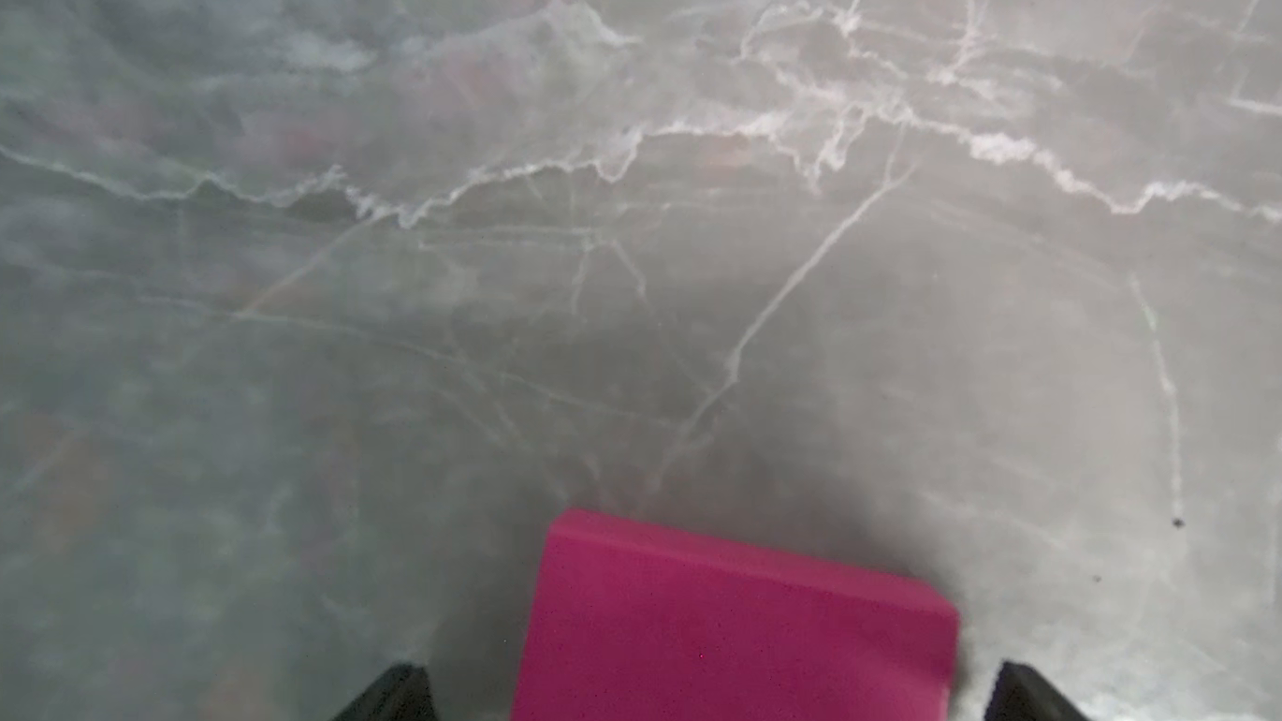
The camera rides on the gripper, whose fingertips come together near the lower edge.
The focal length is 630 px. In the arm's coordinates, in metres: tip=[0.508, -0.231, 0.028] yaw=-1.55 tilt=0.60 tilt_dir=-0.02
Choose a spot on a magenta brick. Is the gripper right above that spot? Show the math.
Magenta brick: at (734, 676)
Spot straight below the gripper: (726, 695)
Offset right in the image ≈ 0.001 m
Offset up in the image ≈ 0.005 m
Image right, in the arm's axes = (cos(yaw), sin(yaw)) = (cos(-1.55), sin(-1.55)) = (0.021, -1.000)
Image up, in the arm's axes = (-sin(yaw), cos(yaw)) = (1.000, 0.021)
Move = offset right × image right + offset up × image up = 0.001 × (0.021, -1.000) + 0.005 × (1.000, 0.021) = (0.005, -0.001) m
Target = tip + move = (0.508, -0.231) + (0.005, -0.001) = (0.513, -0.232) m
Length of the move = √(0.005² + (-0.001)²) = 0.005 m
Lined up (within 0.02 m)? 0.005 < 0.02, so yes
